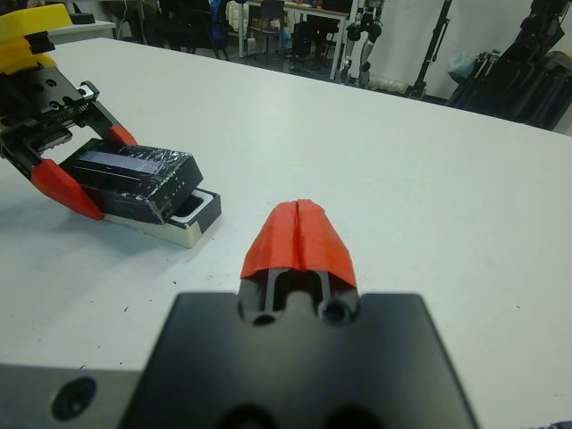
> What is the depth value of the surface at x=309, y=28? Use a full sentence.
The surface at x=309, y=28 has a depth from the camera of 306.7 centimetres.
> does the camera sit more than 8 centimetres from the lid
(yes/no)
Yes
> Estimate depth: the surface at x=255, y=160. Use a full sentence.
The surface at x=255, y=160 has a depth from the camera of 31.3 centimetres.
